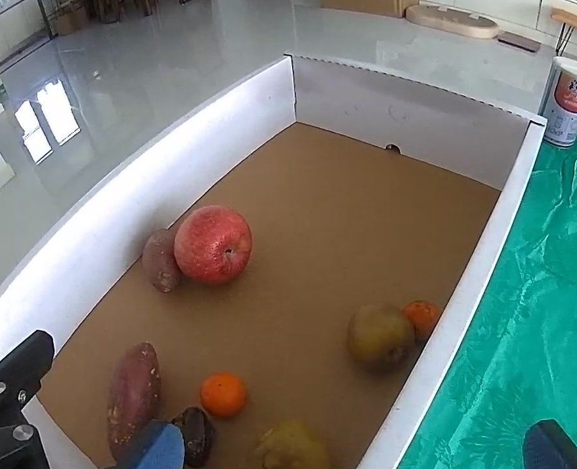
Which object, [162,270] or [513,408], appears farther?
[162,270]

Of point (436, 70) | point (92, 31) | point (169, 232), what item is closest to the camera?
point (169, 232)

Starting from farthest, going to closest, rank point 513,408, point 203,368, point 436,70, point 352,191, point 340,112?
1. point 436,70
2. point 340,112
3. point 352,191
4. point 203,368
5. point 513,408

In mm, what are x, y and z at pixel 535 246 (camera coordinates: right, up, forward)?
(245, -4, 350)

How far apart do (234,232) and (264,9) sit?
3148 mm

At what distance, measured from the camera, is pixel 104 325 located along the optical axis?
0.346 m

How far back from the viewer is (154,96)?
2.054 meters

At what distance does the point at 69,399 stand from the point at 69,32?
5.130 metres

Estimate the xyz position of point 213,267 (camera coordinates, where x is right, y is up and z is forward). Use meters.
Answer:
(-0.061, -0.025, 0.328)

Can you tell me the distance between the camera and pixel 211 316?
1.105ft

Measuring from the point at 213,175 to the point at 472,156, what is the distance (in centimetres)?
28.0

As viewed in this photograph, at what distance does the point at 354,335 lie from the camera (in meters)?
0.269

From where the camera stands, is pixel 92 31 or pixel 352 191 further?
pixel 92 31

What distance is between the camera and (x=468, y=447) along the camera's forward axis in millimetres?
235

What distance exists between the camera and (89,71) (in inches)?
104.18

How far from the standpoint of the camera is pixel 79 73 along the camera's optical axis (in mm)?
2693

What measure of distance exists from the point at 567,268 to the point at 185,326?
1.195 feet

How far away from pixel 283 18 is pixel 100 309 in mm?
2821

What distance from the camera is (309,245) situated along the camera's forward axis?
37.5 cm

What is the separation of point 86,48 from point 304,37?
7.338 ft

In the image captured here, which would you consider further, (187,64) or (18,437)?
(187,64)

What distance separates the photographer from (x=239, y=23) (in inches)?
106.43

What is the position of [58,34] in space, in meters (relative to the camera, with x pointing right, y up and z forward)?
(-2.816, 2.504, 3.868)
